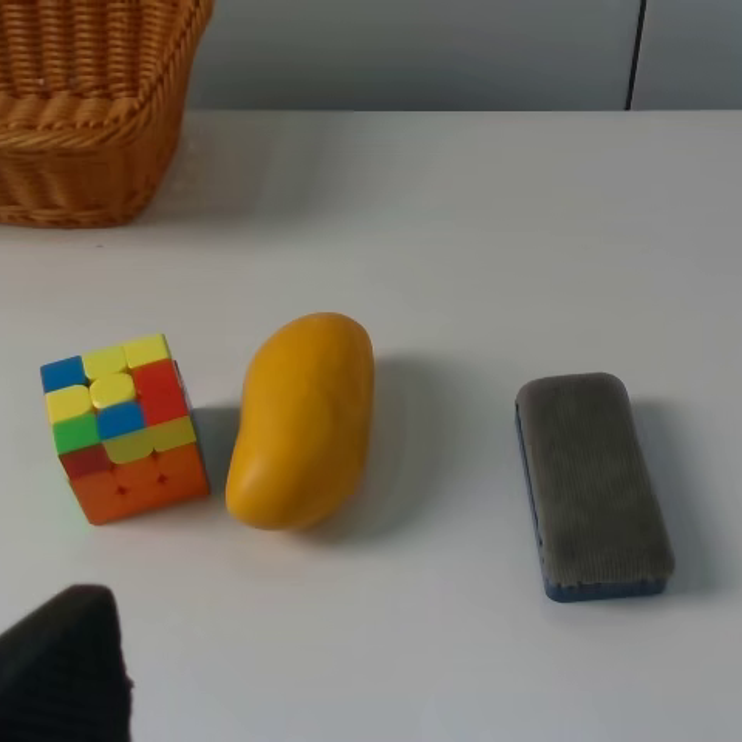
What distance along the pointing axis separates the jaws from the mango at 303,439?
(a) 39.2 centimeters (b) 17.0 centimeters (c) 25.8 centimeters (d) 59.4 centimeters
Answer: c
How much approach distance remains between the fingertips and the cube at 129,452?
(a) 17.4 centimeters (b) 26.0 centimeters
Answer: b
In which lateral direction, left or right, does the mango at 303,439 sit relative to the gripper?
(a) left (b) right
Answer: a
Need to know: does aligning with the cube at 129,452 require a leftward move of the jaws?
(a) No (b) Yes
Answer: b
